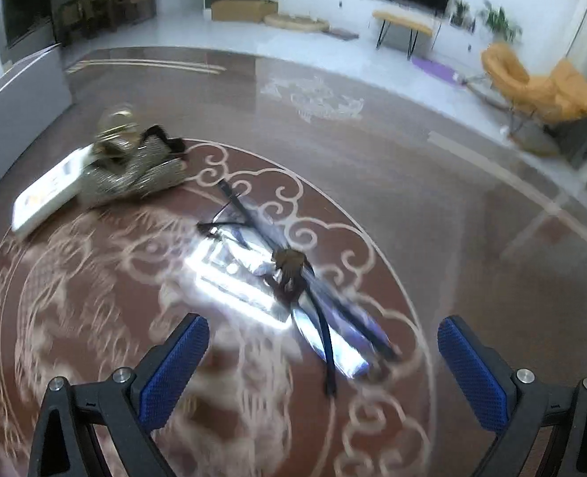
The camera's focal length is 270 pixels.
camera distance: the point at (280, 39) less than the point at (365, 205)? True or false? false
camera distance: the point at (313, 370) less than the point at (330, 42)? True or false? true
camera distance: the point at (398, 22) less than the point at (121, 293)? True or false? false
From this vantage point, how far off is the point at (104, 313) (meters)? 0.137
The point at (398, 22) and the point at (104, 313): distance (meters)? 2.416
